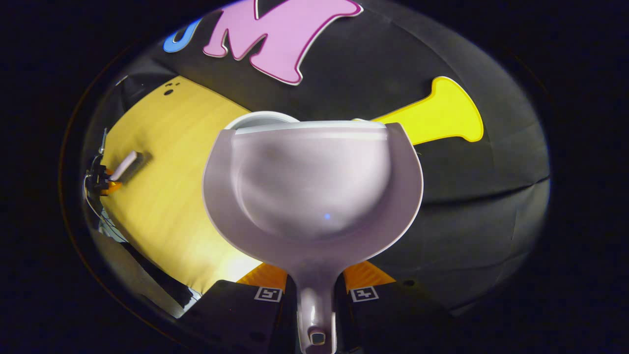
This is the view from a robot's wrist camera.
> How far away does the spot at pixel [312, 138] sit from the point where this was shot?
Close to 0.161 m.
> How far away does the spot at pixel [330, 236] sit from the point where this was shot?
Close to 0.148 m.
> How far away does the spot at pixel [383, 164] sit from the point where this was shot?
Close to 0.160 m.
